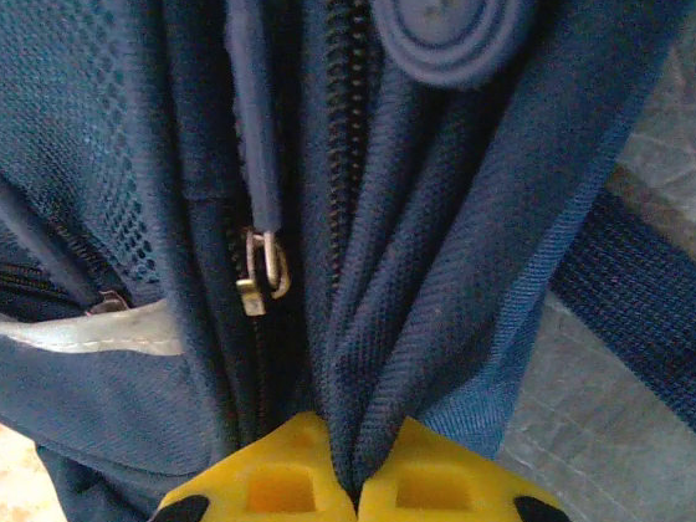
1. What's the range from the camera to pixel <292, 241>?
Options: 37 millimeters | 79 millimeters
79 millimeters
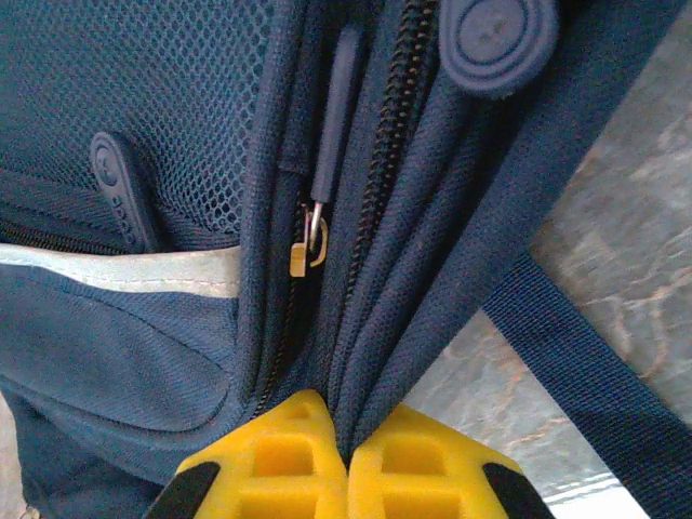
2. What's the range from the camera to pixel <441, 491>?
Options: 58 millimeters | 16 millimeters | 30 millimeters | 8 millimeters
58 millimeters
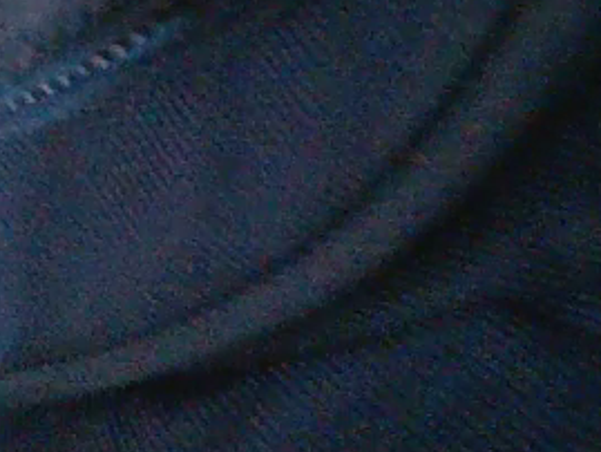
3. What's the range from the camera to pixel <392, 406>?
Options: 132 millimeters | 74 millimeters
74 millimeters
